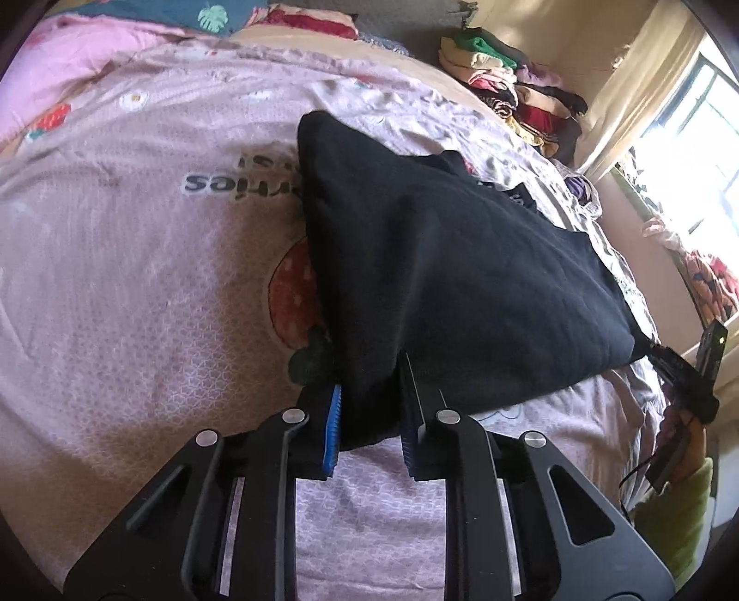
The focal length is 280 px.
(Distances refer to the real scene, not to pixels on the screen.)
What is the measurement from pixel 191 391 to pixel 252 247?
84 millimetres

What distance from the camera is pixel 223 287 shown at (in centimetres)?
12.9

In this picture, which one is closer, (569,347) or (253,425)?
(253,425)

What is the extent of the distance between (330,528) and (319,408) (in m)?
0.06

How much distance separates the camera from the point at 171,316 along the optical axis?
4.32 inches

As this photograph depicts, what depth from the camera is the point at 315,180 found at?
0.492 feet

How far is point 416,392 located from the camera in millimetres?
90

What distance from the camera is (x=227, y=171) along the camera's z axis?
16.9 cm

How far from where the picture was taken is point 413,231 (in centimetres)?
15.5

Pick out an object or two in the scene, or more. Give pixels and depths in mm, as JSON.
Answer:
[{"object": "pink strawberry-print bedspread", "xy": [138, 259], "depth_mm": 114}, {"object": "black garment", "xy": [453, 259], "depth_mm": 163}, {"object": "printed lettering", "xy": [239, 183], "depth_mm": 169}]

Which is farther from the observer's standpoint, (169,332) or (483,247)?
(483,247)

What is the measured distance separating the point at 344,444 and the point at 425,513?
53 mm

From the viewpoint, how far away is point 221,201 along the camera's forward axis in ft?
0.51

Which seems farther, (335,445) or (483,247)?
(483,247)

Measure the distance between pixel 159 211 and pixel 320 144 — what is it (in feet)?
0.36

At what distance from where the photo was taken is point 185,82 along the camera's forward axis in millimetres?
224

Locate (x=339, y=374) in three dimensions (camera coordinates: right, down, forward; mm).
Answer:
(-12, 32, 110)

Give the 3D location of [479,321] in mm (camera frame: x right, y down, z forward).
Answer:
(61, 14, 148)
